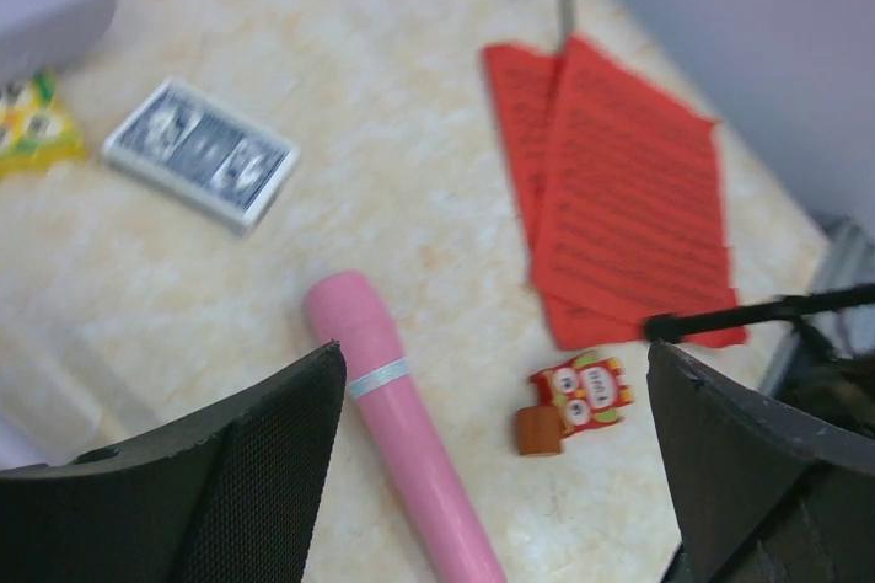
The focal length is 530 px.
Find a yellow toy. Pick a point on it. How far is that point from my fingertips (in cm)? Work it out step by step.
Where the fingertips would meet: at (496, 357), depth ≈ 14.9 cm
Yellow toy: at (22, 133), depth ≈ 28.3 cm
Forward = object depth − fingertip depth = 28.3 − 14.9 = 13.4 cm
Right of the fingertips ≈ -25.6 cm
Down from the fingertips ≈ -10.3 cm
Distance = √(forward² + right² + down²) = √(13.4² + (-25.6)² + (-10.3)²) = 30.7 cm
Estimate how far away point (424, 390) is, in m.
0.345
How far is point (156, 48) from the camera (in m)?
0.354
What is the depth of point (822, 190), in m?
0.662
